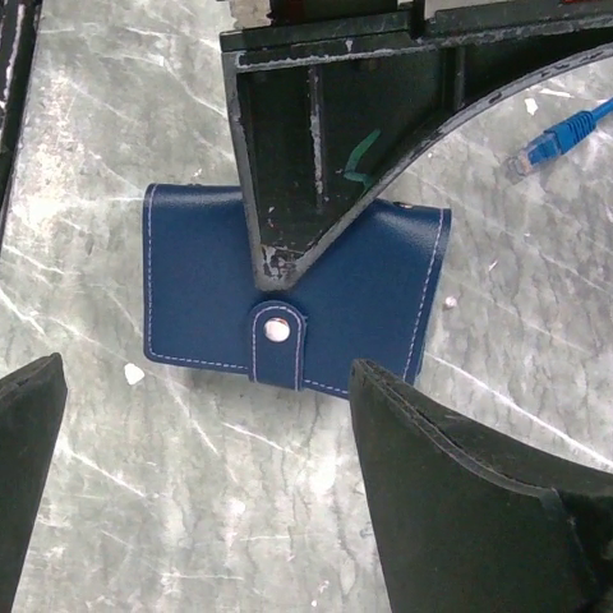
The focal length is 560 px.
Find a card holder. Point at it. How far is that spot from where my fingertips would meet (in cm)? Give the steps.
Where the fingertips would meet: pixel (203, 373), depth ≈ 14.9 cm
Card holder: pixel (184, 287), depth ≈ 20.6 cm
Ahead = object depth - fingertip depth = 20.6 - 14.9 = 5.7 cm
Right of the fingertips ≈ -0.9 cm
Down from the fingertips ≈ -2.5 cm
Straight-line distance = √(ahead² + right² + down²) = √(5.7² + (-0.9)² + (-2.5)²) = 6.3 cm
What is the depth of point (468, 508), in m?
0.076
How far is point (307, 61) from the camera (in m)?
0.142
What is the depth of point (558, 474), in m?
0.073
